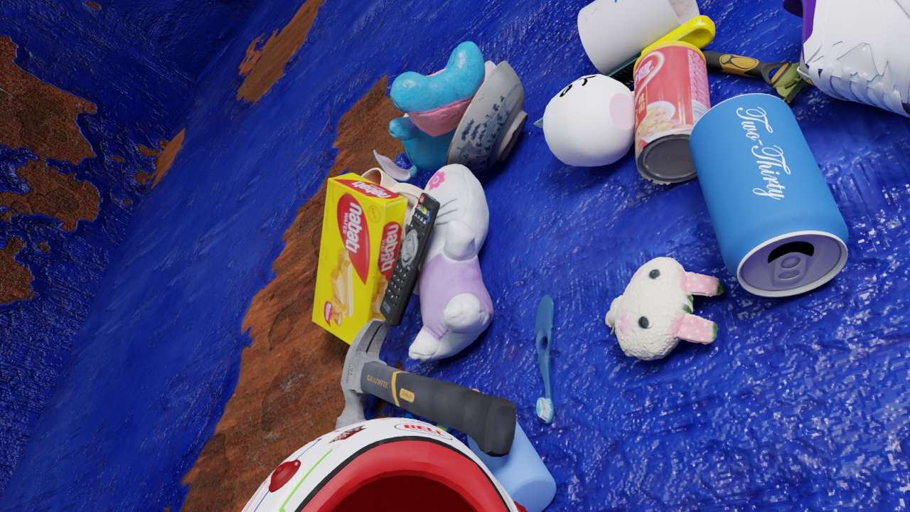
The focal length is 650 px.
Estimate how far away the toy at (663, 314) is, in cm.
52.6
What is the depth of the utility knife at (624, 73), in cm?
70.3
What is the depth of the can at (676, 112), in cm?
60.0
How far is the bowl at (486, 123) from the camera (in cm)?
79.4
